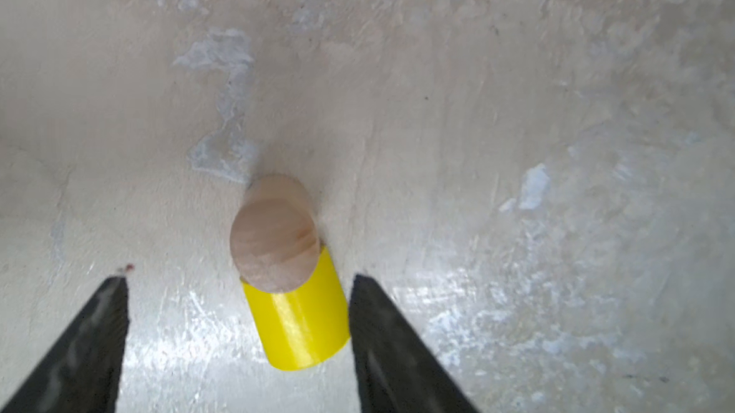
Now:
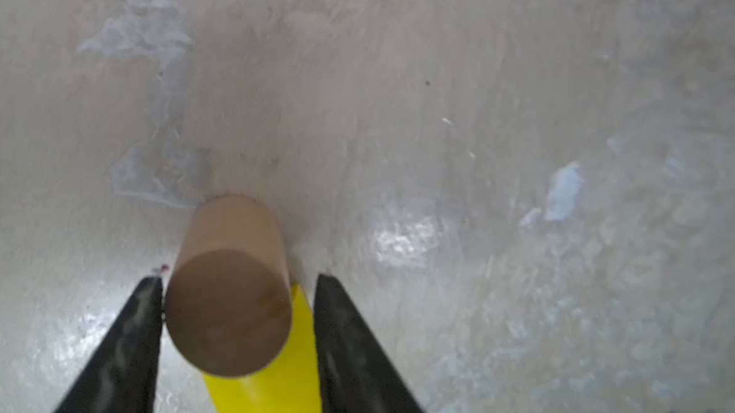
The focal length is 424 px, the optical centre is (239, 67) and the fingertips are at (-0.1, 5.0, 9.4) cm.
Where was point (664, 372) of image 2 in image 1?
[622, 341]
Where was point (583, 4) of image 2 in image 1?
[545, 44]
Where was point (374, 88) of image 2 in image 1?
[386, 100]
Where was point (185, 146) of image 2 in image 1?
[245, 137]
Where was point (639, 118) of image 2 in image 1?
[593, 132]
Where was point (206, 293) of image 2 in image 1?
[259, 229]
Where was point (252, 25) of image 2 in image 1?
[297, 50]
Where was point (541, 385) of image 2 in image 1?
[520, 344]
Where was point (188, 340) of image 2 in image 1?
[245, 262]
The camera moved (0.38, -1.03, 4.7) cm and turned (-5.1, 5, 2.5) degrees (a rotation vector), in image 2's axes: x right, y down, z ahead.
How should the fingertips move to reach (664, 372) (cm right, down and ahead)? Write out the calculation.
In image 1: (622, 341)
Lens distortion: small
Corrected for the turn = (622, 341) rotated by (5.1, -5, -2.5) degrees = (553, 260)
Disparity in y = 260 − 372 = -112 px
Pixels from centre = 260 − 67 = 193 px
Depth = (focal length × move down − pixels from centre × move ahead) / disparity = (424 × (-1.03) − 193 × 4.7) / (-112) = (-436.72 − 907.1) / (-112) = -1343.82 / (-112) = 12.0 cm
Right of the camera ≈ 12.1 cm
Down from the camera ≈ 8.1 cm
Offset = (right, down, depth) − fingertips = (12.1, 8.1, 12.0) − (-0.1, 5.0, 9.4) = (12.2, 3.1, 2.6) cm
Between the fingers? no
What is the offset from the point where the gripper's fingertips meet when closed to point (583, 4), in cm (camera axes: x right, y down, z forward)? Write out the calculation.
In image 1: (545, 44)
Lens distortion: small
Corrected for the turn = (545, 44) rotated by (5.1, -5, -2.5) degrees = (493, -4)
Disparity in x = 493 − 583 = -90 px
Pixels from centre = 493 − 239 = 254 px
Depth = (focal length × move right − pixels from centre × move ahead) / disparity = (424 × 0.38 − 254 × 4.7) / (-90) = (161.12 − 1193.8) / (-90) = -1032.68 / (-90) = 11.5 cm
Right of the camera = (x − centre x) × depth / focal length = (583 − 239) × 11.5 / 424 = 9.3 cm
Down from the camera = (y − centre y) × depth / focal length = (4 − 67) × 11.5 / 424 = -1.7 cm
Offset = (right, down, depth) − fingertips = (9.3, -1.7, 11.5) − (-0.1, 5.0, 9.4) = (9.4, -6.7, 2.1) cm
Between the fingers? no
